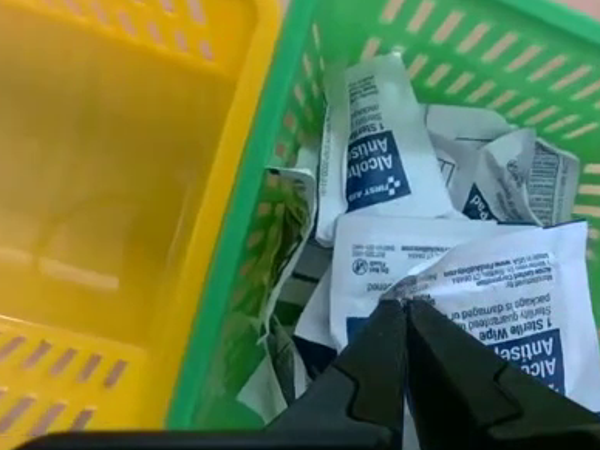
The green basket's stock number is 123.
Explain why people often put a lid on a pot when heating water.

A lid traps heat and steam, so the water boils faster and uses less energy.

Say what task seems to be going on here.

The gripper seems to be picking up a wipe packet from a group of them, perhaps to move it to another container.

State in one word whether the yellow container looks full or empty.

Empty

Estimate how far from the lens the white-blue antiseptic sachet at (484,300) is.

10.7 cm.

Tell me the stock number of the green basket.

The green basket's stock number is 123.

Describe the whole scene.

Two plastic baskets with slotted sides sit next to each other, a yellow one on the left and a green one on the right. The green one holds a loose pile of white and blue antiseptic wipe packets, while nothing is visible inside the yellow one. Dark gripper fingers reach in from the bottom of the view over the packets.

